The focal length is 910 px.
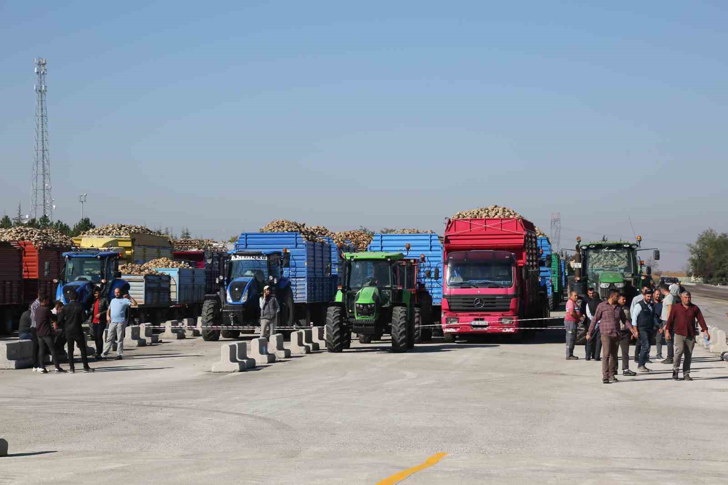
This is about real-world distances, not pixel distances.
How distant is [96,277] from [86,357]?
10.6m

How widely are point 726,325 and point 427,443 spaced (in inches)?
1360

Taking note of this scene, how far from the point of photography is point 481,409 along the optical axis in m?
14.4

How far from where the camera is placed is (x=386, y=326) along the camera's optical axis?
26016mm

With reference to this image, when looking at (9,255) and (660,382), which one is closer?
(660,382)

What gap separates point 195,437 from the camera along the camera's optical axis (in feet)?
39.0

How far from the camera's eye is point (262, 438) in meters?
11.7

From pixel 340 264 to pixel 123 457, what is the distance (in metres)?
16.3

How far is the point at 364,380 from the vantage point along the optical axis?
61.0 feet

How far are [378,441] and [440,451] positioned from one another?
981 mm

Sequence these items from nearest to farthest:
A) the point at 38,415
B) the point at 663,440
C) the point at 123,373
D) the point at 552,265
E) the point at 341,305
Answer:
the point at 663,440, the point at 38,415, the point at 123,373, the point at 341,305, the point at 552,265

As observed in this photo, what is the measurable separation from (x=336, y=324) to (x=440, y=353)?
3.02m

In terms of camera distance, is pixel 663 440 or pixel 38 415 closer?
pixel 663 440

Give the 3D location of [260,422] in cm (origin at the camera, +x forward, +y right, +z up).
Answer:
(1301, -148, -258)

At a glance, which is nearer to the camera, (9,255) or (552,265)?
(9,255)

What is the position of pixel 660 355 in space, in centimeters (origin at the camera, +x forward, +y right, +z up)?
(2425, 790, -300)

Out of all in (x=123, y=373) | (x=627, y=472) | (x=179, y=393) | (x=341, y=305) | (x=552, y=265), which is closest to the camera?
(x=627, y=472)

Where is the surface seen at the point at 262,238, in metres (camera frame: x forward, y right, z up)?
(34.62, -3.87, 0.16)

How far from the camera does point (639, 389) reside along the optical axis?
17.3 metres

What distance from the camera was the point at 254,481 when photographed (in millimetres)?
8836

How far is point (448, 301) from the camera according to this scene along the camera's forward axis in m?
28.0

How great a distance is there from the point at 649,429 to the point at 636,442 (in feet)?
4.02

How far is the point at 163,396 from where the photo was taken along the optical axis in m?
16.3
